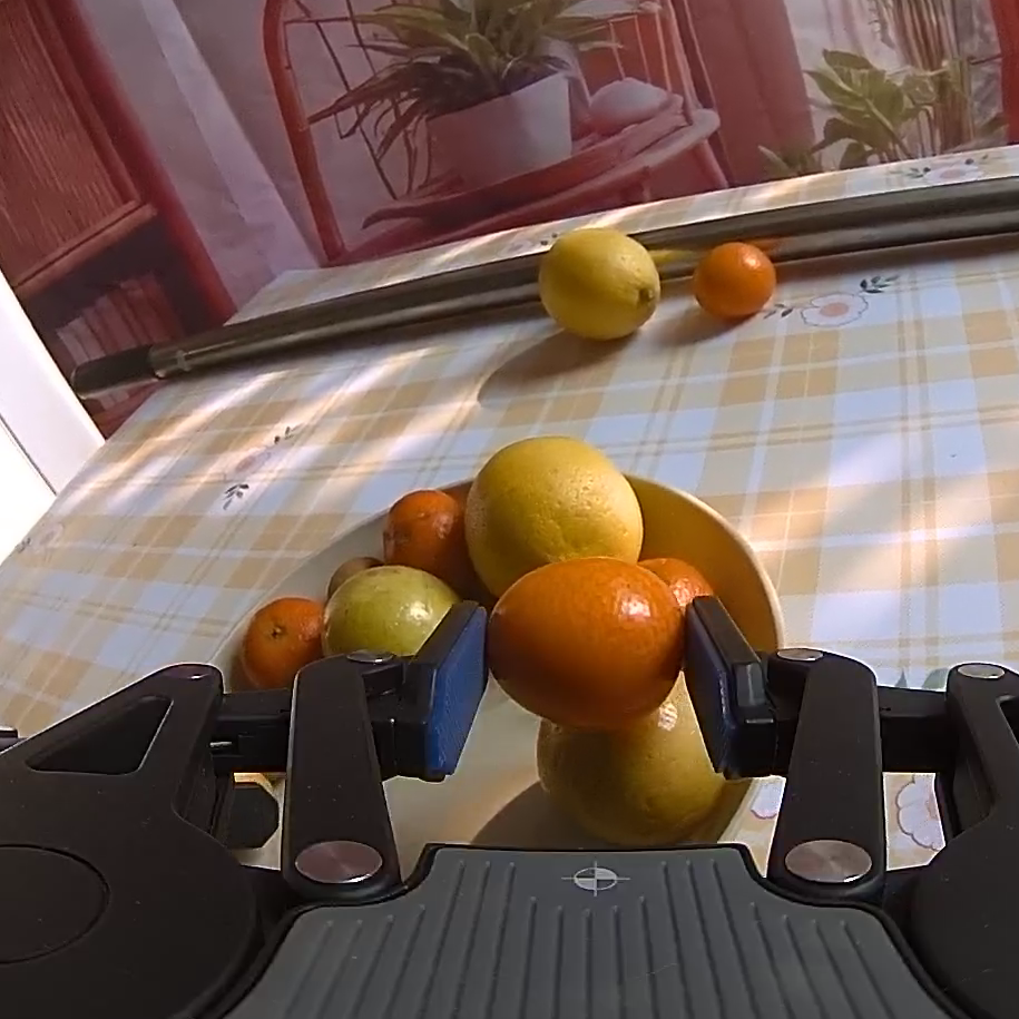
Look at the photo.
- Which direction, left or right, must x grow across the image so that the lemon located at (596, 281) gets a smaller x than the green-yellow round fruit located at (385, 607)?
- Left
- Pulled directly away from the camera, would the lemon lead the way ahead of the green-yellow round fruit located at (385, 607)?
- Yes
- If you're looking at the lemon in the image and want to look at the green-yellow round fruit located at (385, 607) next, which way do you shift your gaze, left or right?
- Left
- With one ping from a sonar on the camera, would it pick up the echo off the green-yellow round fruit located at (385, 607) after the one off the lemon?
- No
